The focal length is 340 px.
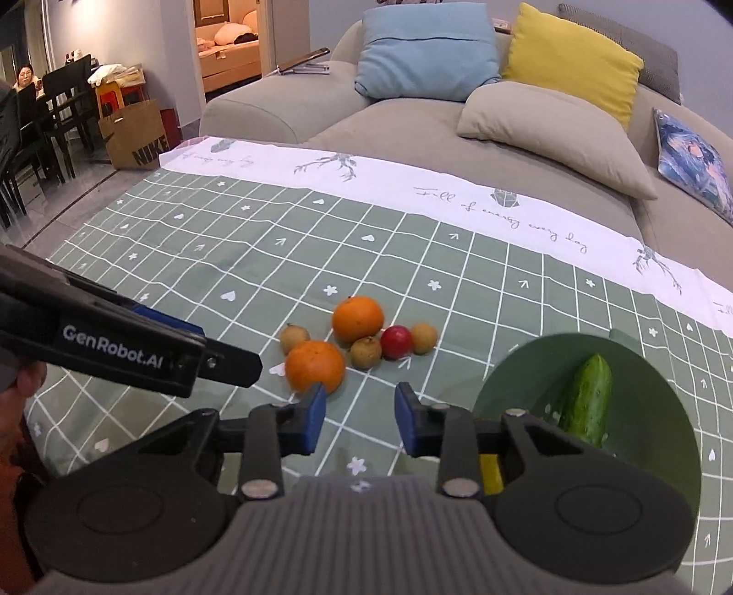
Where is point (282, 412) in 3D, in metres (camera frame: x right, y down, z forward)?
(-0.024, 0.031, 0.099)

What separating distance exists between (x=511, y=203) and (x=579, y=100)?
1.860 ft

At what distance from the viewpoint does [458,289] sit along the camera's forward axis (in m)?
0.35

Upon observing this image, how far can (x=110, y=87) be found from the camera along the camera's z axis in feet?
4.42

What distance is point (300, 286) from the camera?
35.0cm

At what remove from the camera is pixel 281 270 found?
1.201 ft

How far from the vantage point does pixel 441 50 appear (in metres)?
0.78

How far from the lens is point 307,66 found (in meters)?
0.82

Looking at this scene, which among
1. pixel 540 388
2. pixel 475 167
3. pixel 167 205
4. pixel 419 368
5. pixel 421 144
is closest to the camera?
pixel 540 388

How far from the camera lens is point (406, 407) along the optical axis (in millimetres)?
115

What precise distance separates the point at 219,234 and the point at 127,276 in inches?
5.33

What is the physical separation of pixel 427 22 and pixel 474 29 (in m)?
0.15

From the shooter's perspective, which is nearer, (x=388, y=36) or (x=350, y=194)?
(x=350, y=194)

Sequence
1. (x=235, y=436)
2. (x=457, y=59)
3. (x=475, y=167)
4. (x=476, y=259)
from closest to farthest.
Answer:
(x=235, y=436), (x=476, y=259), (x=475, y=167), (x=457, y=59)

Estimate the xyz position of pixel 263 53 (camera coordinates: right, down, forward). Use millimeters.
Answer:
(-827, -2124, 2181)

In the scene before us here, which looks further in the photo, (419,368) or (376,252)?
(376,252)

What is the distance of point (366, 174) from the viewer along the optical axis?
1.718 ft

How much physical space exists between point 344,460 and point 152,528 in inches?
8.23

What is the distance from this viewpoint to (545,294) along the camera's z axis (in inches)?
13.64

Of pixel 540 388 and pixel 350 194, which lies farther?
pixel 350 194

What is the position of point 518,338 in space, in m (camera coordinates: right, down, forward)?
(0.150, 0.029, 0.306)

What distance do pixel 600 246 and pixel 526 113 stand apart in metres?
0.35

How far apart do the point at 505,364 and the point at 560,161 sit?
0.57 meters
